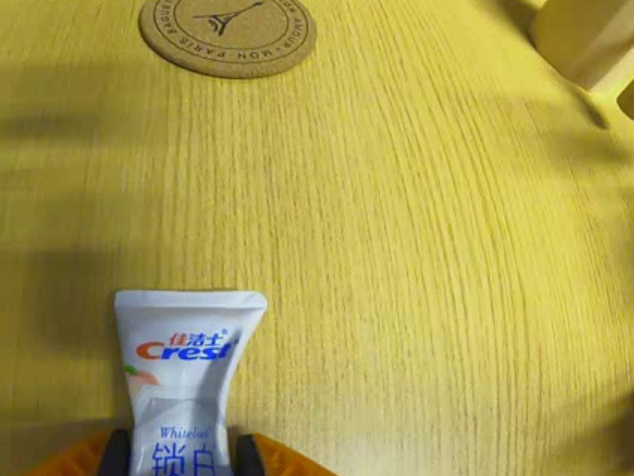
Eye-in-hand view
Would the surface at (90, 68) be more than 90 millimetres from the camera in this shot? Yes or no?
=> Yes
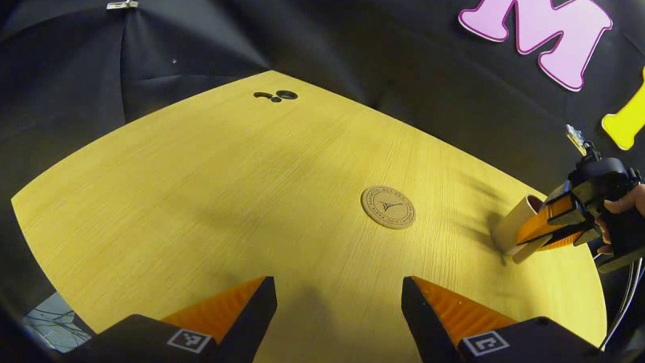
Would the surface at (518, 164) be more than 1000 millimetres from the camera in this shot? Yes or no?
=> No
